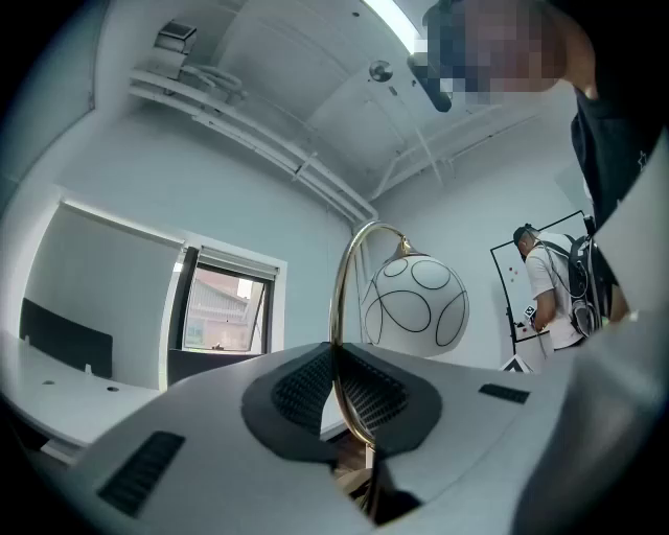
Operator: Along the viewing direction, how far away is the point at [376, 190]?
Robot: 2.05 metres
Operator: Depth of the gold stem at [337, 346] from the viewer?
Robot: 0.10 metres
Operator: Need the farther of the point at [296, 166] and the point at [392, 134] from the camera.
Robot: the point at [392, 134]
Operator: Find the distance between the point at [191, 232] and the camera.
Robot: 0.84 metres
